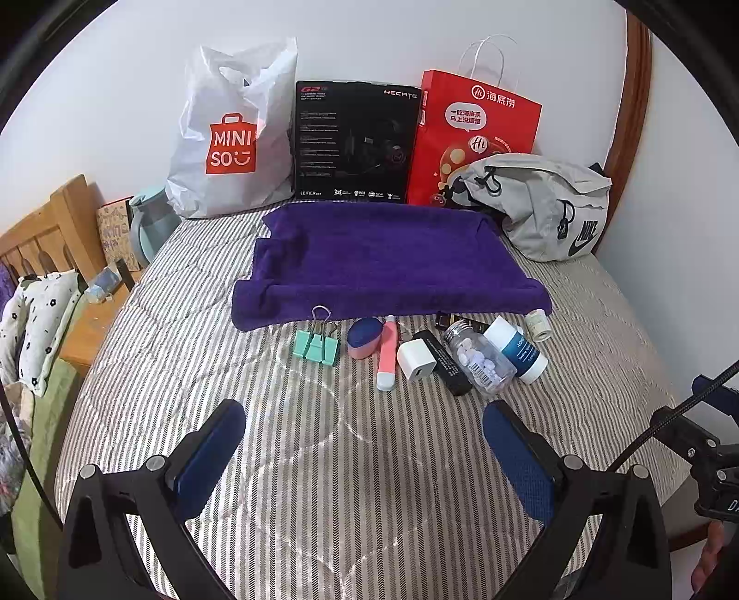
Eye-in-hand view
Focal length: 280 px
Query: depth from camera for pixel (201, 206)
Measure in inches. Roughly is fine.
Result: 17 in
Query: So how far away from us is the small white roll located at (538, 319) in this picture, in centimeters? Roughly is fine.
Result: 30 cm
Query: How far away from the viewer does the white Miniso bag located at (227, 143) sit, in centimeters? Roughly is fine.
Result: 34 cm
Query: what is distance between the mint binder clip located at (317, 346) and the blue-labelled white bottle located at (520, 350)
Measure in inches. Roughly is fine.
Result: 8 in
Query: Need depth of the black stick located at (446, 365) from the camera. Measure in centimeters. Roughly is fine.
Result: 27 cm
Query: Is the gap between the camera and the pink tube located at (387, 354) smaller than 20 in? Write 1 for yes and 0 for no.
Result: 1
